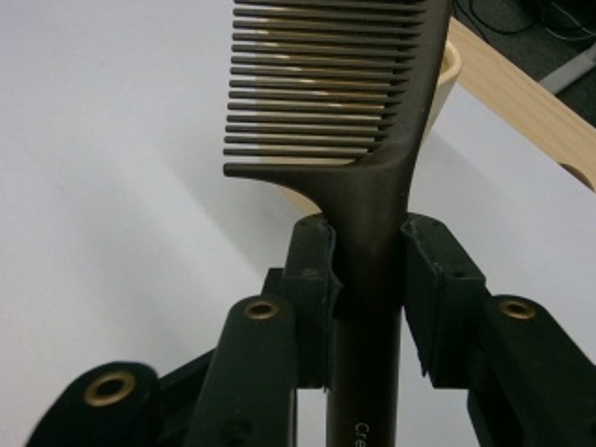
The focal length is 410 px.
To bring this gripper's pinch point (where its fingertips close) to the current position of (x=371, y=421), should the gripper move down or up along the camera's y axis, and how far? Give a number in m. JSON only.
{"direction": "down", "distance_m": 0.042}

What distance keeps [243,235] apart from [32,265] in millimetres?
118

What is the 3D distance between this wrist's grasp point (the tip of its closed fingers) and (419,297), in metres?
0.031

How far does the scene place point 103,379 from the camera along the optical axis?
2.38 inches

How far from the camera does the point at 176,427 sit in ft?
0.207

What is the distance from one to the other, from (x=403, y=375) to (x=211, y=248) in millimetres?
135

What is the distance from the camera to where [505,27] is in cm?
141.2

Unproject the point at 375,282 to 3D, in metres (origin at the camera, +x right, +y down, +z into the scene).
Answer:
(0.018, 0.014, 0.094)

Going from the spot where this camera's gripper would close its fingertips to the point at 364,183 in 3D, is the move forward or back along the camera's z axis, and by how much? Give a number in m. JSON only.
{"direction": "back", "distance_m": 0.018}

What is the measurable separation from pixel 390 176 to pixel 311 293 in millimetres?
36

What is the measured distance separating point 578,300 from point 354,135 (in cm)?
24.1

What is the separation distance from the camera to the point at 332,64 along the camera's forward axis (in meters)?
0.094

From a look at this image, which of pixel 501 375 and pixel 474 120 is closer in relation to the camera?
pixel 501 375

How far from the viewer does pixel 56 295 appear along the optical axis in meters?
0.234

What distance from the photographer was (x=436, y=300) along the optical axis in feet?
0.239

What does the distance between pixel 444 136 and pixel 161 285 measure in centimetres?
22.8

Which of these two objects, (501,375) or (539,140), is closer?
(501,375)

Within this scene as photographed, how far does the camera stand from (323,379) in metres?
0.076

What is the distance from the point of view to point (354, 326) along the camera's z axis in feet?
0.313

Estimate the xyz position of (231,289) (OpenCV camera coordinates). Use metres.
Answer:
(-0.038, 0.039, 0.241)

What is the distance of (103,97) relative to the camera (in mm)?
301

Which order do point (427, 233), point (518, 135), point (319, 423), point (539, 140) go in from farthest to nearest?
point (539, 140) → point (518, 135) → point (319, 423) → point (427, 233)

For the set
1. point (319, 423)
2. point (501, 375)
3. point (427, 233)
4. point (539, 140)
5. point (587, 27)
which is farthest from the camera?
point (587, 27)

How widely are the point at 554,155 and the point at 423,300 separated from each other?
0.334 m

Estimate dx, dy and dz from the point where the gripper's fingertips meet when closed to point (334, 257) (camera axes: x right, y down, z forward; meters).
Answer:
(-0.010, 0.002, -0.014)

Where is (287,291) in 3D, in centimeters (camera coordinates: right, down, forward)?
(-0.2, 1.3, 7.5)

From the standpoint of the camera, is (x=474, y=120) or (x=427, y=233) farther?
(x=474, y=120)
